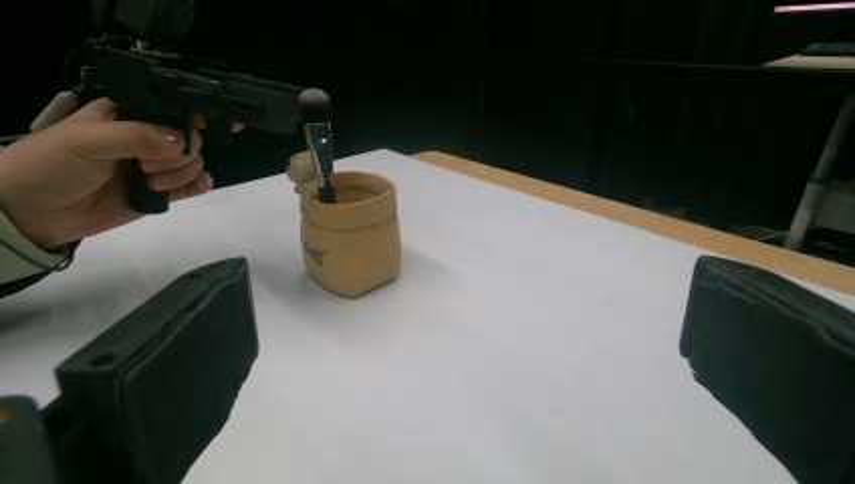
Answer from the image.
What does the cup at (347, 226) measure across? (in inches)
approx. 2.9 in
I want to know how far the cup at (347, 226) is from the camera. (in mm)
approx. 309 mm
